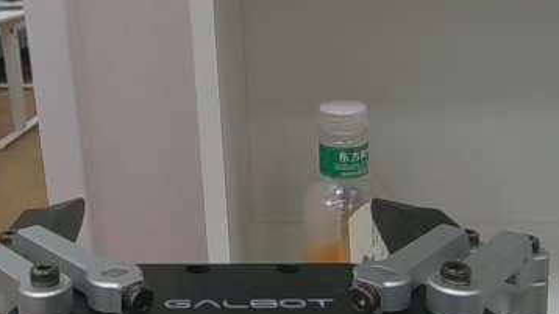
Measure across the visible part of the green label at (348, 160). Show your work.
Real size ≈ 3.9 cm
Opposite edges: (319, 162), (367, 160)
Size in pixels = √((367 - 319)² + (162 - 160)²) = 48 px
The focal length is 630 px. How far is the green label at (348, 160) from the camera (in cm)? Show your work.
Distance from the camera = focal length · real size / size in pixels = 630 · 3.9 / 48 = 51.2 cm
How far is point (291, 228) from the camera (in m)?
0.74
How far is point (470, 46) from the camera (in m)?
0.68
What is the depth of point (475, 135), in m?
0.71
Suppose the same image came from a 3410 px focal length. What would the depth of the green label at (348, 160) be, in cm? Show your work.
Distance from the camera = focal length · real size / size in pixels = 3410 · 3.9 / 48 = 277.1 cm
